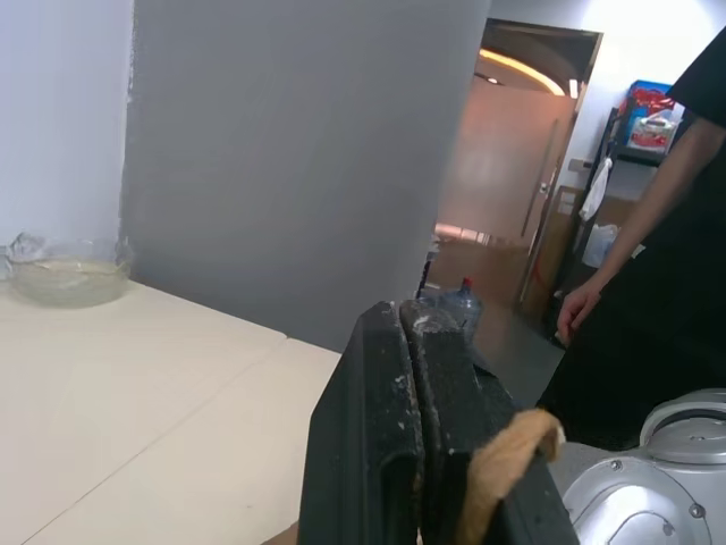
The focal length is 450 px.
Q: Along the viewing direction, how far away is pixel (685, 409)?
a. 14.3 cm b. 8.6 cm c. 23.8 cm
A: c
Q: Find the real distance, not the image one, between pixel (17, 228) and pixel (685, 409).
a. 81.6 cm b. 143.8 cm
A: a
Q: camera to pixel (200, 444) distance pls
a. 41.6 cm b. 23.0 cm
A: a
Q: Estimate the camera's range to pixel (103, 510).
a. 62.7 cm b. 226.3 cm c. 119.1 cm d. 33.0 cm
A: d
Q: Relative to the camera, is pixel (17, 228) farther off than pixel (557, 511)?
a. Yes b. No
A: a
